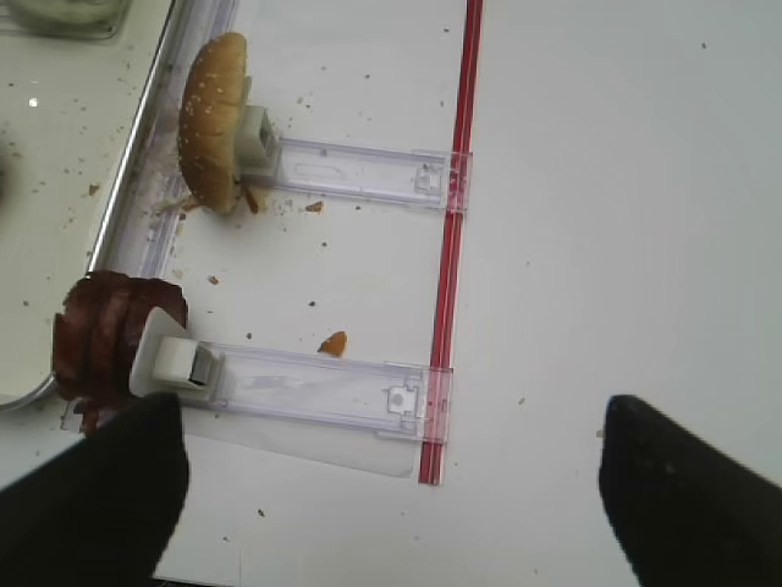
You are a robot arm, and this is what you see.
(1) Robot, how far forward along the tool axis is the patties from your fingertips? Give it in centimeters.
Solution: 13.2
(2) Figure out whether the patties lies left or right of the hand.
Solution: left
